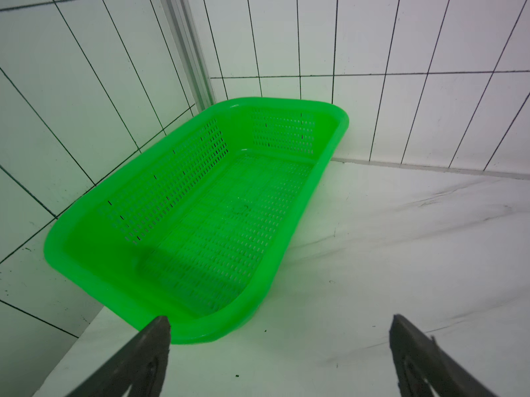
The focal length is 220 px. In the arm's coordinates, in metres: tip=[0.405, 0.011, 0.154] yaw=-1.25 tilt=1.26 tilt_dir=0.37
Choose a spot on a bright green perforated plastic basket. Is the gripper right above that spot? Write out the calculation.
Bright green perforated plastic basket: pixel (341, 118)
Going straight down, the gripper lands at: (296, 387)
Error right in the image ~ 0.093 m
Error up in the image ~ 0.270 m
Image right, in the arm's axes = (cos(yaw), sin(yaw)) = (cos(-1.25), sin(-1.25)) = (0.315, -0.949)
Image up, in the arm's axes = (-sin(yaw), cos(yaw)) = (0.949, 0.315)
Move = error right * image right + error up * image up = 0.093 * (0.315, -0.949) + 0.270 * (0.949, 0.315) = (0.286, -0.003) m
Goal = tip + move = (0.405, 0.011) + (0.286, -0.003) = (0.691, 0.008) m
Distance to move = sqrt(0.286**2 + (-0.003)**2) = 0.286 m
Lined up (within 0.02 m)? 0.286 >= 0.02, so no
